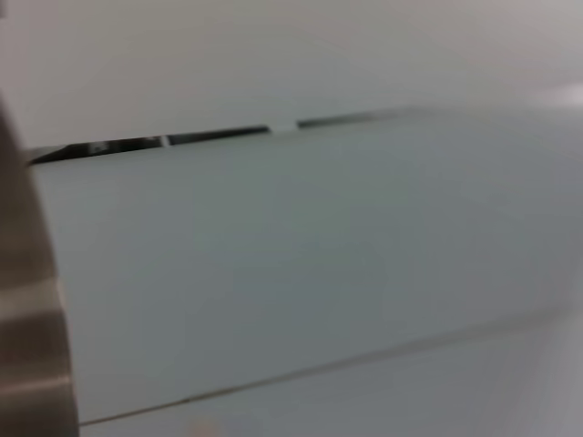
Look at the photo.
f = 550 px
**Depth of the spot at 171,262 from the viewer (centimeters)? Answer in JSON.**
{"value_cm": 66.7}

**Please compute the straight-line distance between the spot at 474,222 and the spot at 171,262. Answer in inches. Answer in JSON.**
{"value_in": 15.1}

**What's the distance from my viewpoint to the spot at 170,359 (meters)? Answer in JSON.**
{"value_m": 0.582}

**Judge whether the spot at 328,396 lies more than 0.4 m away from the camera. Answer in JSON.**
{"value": true}

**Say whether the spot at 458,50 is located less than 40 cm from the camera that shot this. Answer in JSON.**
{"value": false}

